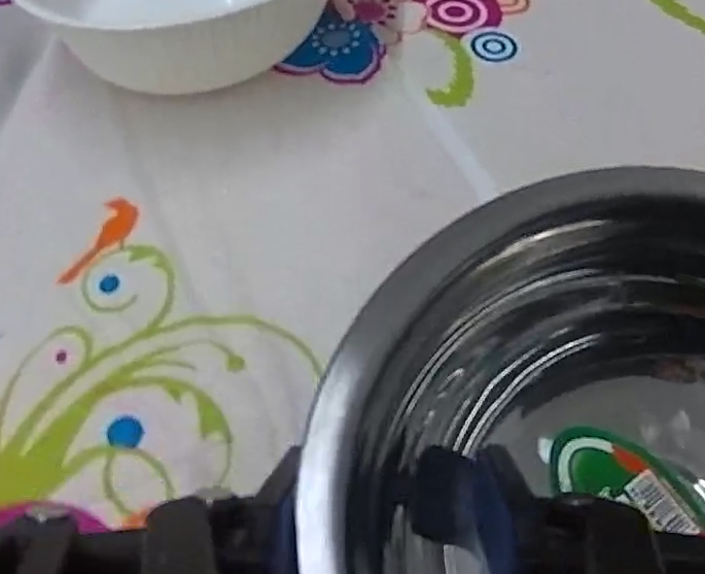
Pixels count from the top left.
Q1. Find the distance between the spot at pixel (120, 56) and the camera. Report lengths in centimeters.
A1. 20.0 centimeters

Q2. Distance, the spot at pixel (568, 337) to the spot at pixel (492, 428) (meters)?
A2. 0.025 meters

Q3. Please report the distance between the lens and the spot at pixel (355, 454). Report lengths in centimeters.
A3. 12.5 centimeters

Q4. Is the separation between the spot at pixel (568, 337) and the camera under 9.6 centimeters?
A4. no

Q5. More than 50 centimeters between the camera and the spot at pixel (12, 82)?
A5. no

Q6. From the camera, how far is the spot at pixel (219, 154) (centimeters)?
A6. 22.2 centimeters

